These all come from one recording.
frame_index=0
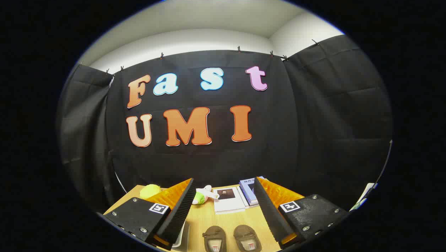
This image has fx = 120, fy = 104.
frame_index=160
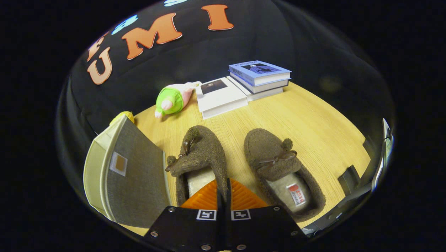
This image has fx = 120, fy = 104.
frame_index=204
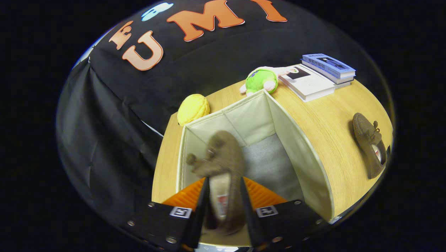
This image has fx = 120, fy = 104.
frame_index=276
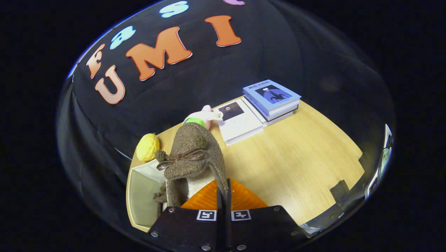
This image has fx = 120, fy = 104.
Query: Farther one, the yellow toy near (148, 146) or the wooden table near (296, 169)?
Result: the yellow toy
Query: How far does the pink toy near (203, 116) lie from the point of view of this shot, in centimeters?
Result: 49.3cm
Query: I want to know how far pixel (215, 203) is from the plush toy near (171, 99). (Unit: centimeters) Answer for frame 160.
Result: 38.5cm
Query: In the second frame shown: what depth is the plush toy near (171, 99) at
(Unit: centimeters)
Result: 37.3cm
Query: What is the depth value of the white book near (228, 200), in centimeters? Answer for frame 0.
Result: 54.8cm
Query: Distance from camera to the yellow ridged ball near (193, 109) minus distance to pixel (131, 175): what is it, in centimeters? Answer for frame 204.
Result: -11.3cm
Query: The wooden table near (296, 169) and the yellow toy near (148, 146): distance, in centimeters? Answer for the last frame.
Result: 65.5cm
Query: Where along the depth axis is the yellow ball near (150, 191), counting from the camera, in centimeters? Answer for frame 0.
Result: 52.1cm
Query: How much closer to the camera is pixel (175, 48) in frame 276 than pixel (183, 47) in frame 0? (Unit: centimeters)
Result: 46.6cm
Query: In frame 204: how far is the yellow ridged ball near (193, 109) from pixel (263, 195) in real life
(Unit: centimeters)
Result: 43.6cm
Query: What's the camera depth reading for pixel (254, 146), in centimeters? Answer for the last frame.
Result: 41.5cm
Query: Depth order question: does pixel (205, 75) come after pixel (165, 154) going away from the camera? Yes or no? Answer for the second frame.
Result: yes
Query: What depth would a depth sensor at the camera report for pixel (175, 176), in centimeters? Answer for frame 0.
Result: 82.3cm
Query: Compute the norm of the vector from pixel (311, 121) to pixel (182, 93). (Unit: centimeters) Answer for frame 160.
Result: 46.0cm
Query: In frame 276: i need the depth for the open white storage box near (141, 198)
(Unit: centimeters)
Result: 24.2cm
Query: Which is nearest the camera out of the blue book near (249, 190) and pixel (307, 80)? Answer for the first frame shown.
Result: the blue book near (249, 190)
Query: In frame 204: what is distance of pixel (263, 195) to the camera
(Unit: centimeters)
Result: 8.5cm
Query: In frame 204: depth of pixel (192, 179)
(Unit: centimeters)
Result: 17.5cm
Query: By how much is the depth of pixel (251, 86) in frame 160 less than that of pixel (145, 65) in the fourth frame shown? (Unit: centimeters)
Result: 13.5cm
